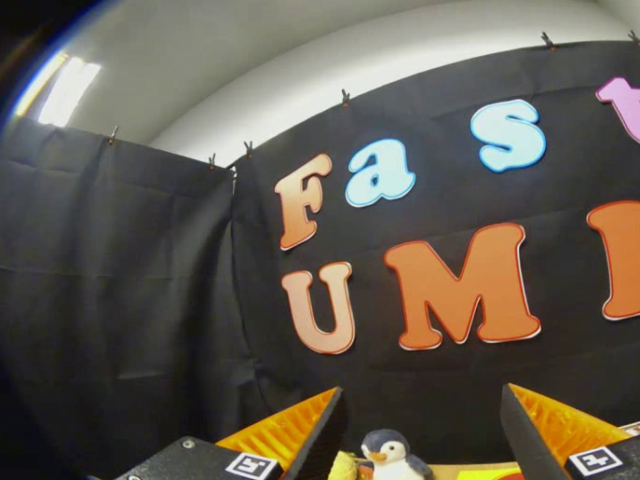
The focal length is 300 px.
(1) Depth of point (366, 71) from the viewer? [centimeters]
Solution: ~135.0 cm
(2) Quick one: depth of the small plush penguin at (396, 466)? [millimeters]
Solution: ~458 mm
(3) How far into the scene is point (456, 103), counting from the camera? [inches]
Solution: ~30.9 in
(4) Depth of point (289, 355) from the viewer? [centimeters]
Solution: ~109.0 cm
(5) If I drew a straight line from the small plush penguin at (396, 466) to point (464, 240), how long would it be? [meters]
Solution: ~0.642 m
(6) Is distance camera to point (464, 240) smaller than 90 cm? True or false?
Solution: True
